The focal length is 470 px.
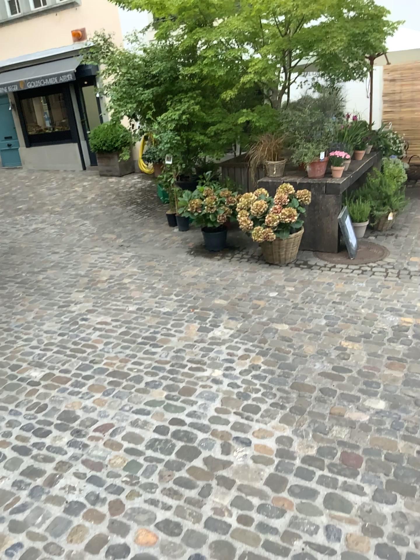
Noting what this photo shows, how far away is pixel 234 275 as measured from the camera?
4.53 m

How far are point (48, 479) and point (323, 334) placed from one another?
76.8 inches

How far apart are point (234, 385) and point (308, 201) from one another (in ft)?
8.90

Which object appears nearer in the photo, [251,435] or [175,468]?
[175,468]

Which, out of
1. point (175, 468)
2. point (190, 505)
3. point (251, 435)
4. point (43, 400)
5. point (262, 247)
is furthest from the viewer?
point (262, 247)

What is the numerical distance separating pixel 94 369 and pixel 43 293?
1.71 m

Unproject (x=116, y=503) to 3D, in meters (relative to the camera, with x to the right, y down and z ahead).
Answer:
(-0.39, 0.96, 1.96)

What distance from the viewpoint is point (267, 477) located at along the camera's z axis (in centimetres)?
203

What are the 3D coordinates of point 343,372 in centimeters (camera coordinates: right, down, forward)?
(80, 58, 277)

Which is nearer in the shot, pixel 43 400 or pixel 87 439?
pixel 87 439

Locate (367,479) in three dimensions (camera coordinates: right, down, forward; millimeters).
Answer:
(674, 873, 1987)

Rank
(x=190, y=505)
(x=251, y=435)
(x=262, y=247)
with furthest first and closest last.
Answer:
(x=262, y=247) > (x=251, y=435) > (x=190, y=505)

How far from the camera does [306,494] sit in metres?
1.93

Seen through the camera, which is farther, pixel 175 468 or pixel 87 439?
pixel 87 439

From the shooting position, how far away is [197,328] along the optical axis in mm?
3445

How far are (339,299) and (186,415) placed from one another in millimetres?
1841

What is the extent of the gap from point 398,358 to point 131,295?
231 centimetres

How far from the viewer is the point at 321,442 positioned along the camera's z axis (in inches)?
87.3

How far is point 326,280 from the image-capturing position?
424cm

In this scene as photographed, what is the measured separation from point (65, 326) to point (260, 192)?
2.32 meters

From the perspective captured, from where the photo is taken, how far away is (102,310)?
3887mm

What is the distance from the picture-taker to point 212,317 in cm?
362

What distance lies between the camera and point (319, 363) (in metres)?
2.88
